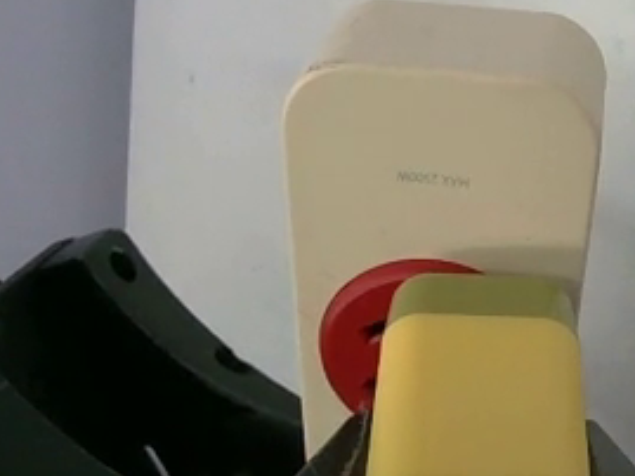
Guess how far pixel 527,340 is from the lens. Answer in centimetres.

12.3 centimetres

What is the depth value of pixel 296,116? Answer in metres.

0.131 metres

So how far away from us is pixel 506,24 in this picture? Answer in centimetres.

13.6 centimetres

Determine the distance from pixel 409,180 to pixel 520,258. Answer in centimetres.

2.0 centimetres

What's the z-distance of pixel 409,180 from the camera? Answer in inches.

5.2 inches

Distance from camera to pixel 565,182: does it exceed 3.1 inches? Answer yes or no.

yes

